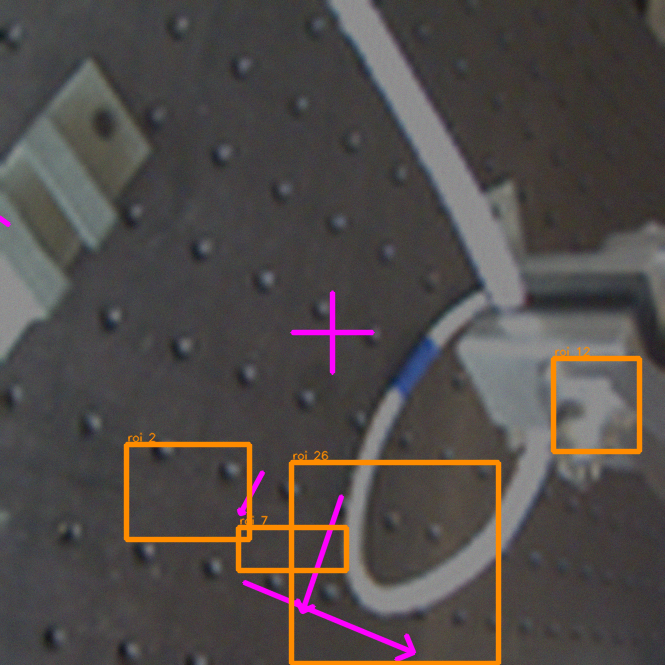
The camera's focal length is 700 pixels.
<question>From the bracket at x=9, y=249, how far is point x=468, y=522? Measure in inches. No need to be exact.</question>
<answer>approx. 8 inches</answer>
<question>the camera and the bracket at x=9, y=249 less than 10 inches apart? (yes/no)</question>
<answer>yes</answer>
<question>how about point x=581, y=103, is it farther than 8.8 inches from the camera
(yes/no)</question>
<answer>yes</answer>
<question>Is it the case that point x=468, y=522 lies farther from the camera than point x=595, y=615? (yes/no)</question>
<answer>no</answer>
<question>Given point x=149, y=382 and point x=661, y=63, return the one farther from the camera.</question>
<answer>point x=661, y=63</answer>
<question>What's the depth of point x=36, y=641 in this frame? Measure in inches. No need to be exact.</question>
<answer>approx. 7 inches</answer>
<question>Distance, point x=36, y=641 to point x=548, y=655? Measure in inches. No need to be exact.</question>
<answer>approx. 10 inches</answer>
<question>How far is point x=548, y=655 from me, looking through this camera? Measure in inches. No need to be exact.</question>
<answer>approx. 13 inches</answer>
